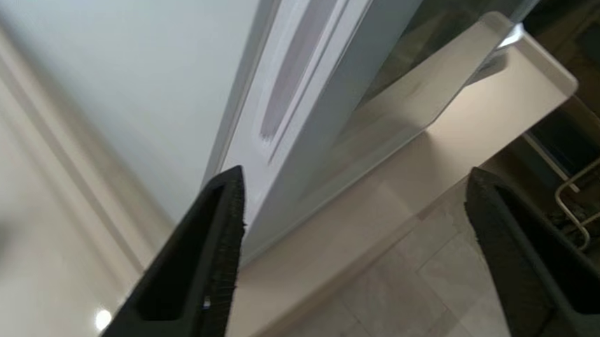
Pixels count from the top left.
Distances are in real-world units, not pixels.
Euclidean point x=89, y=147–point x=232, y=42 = 24.1 cm
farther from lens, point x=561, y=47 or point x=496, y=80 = point x=561, y=47
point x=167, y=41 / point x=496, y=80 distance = 68.4 cm
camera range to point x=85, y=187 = 38.8 cm
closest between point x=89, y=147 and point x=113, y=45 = point x=113, y=45
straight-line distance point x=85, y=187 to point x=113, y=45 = 12.7 cm
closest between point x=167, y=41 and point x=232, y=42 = point x=232, y=42
